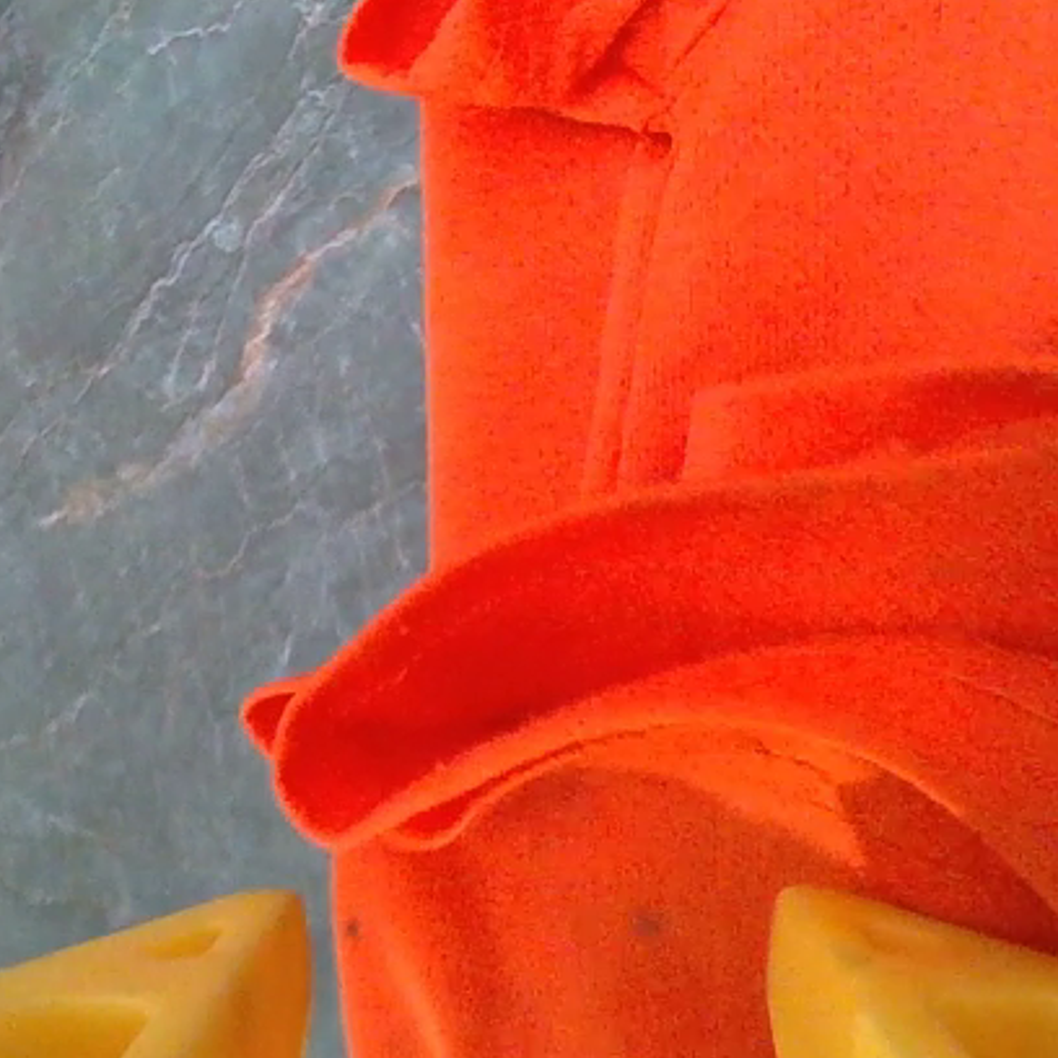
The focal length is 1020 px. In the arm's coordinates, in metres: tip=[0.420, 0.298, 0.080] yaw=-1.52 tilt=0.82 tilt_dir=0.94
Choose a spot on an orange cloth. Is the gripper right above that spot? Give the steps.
Orange cloth: at (890, 291)
Where the gripper would land: (708, 864)
Error right in the picture ≈ 0.017 m
Error up in the picture ≈ 0.065 m
Picture right, in the arm's axes = (cos(yaw), sin(yaw)) = (cos(-1.52), sin(-1.52)) = (0.051, -0.999)
Picture up, in the arm's axes = (-sin(yaw), cos(yaw)) = (0.999, 0.051)
Move = error right × picture right + error up × picture up = 0.017 × (0.051, -0.999) + 0.065 × (0.999, 0.051) = (0.066, -0.014) m
Goal = tip + move = (0.420, 0.298) + (0.066, -0.014) = (0.486, 0.284) m
Length of the move = √(0.066² + (-0.014)²) = 0.067 m
Lined up (within 0.02 m)? 0.067 ≥ 0.02, so no
